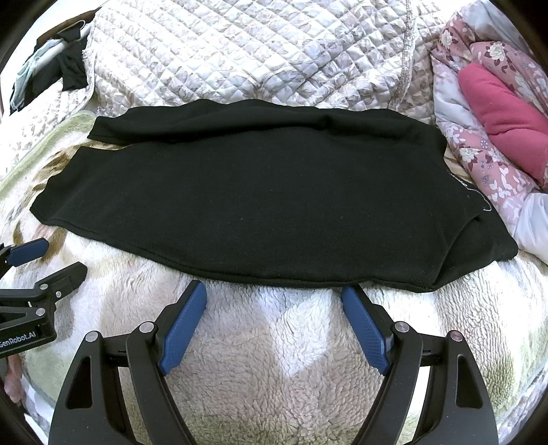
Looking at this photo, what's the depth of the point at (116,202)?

155 mm.

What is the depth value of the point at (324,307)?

106 mm.

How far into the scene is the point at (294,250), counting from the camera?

121 mm.

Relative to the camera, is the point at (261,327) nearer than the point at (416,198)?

Yes.

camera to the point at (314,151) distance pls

190 mm.

